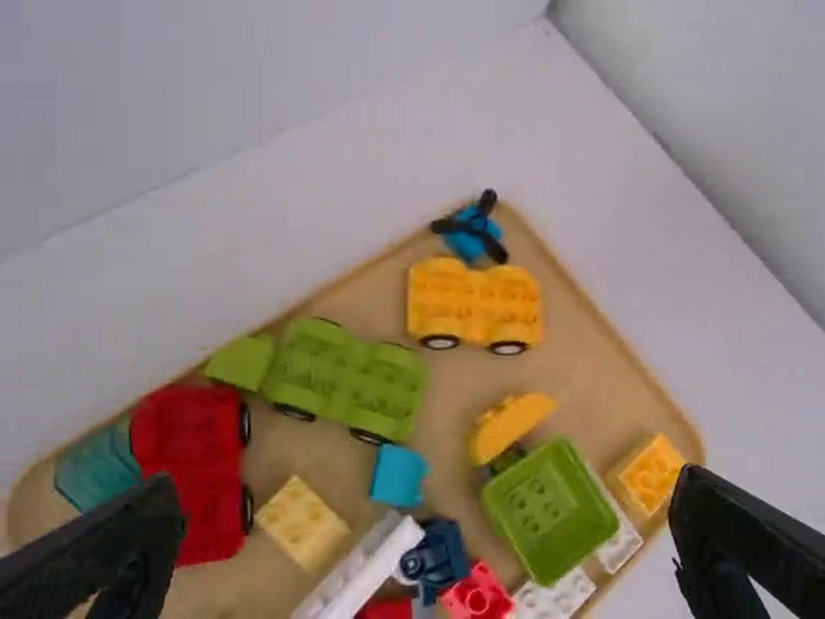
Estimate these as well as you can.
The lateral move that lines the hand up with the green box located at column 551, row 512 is 79 mm right.
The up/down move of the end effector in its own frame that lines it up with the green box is 175 mm down.
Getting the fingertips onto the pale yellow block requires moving 69 mm left, 158 mm down and 134 mm forward.
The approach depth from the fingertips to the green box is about 156 mm.
